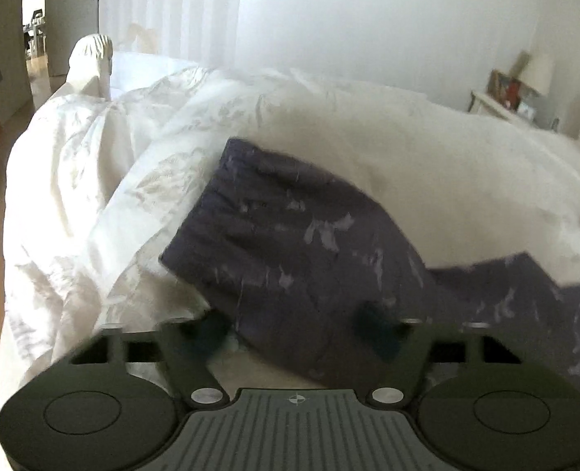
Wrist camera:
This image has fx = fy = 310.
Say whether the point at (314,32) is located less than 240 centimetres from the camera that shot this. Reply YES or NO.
YES
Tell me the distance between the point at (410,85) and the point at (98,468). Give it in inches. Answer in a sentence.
The real-world distance between the point at (410,85) and the point at (98,468) is approximately 60 inches.
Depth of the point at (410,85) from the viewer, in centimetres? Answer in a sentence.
The depth of the point at (410,85) is 123 centimetres.
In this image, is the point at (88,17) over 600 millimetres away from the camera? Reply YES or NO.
YES
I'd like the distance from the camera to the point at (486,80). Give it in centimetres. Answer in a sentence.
The camera is separated from the point at (486,80) by 124 centimetres.
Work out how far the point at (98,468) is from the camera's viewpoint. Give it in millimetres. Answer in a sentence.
In this image, the depth of the point at (98,468) is roughly 35 millimetres.
